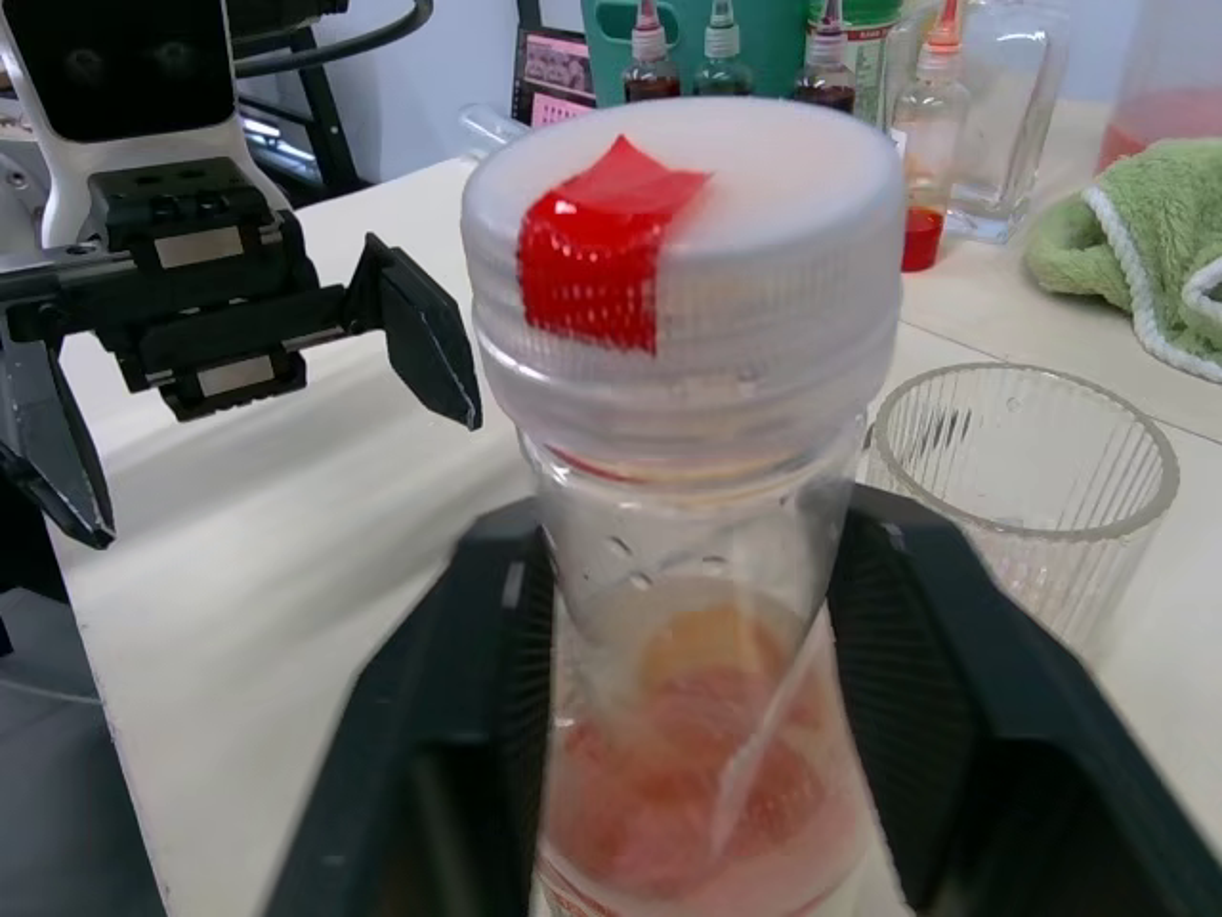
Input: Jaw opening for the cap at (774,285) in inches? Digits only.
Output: 1.4
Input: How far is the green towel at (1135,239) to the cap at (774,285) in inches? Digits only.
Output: 15.4
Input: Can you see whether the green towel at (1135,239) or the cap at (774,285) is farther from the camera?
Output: green towel
